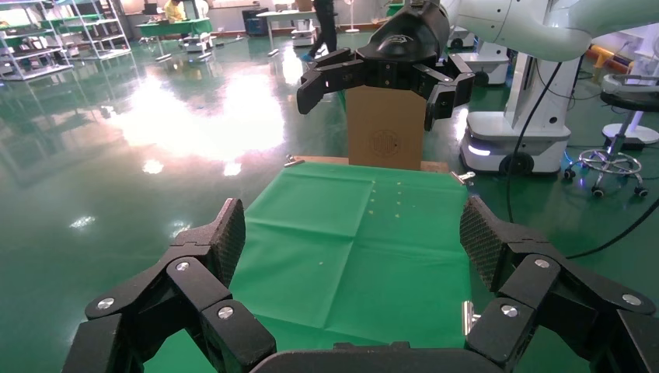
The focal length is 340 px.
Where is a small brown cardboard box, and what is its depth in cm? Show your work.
Location: (385, 112)
Edges: (347, 125), (422, 130)
Apparent span = √((422 − 347)² + (130 − 125)²) = 75 px
Physical span ≈ 38.2 cm
Depth = focal length × physical span ÷ apparent span = 340 × 38.2 ÷ 75 = 173.2 cm
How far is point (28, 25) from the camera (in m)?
4.80
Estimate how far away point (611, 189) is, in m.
1.99
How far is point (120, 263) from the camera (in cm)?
177.3
